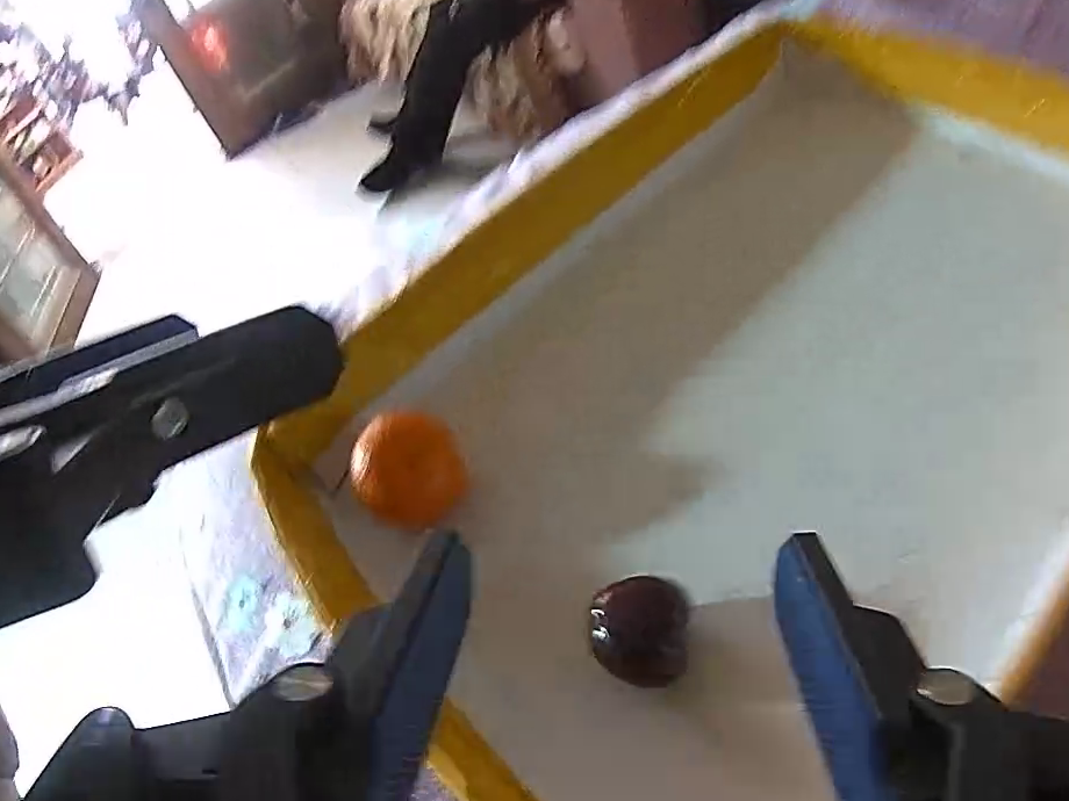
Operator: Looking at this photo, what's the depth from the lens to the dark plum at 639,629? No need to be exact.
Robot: 17 cm
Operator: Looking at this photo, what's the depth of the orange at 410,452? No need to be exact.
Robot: 21 cm
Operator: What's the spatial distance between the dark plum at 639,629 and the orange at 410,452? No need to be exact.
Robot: 9 cm
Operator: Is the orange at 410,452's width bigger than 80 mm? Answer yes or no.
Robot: No
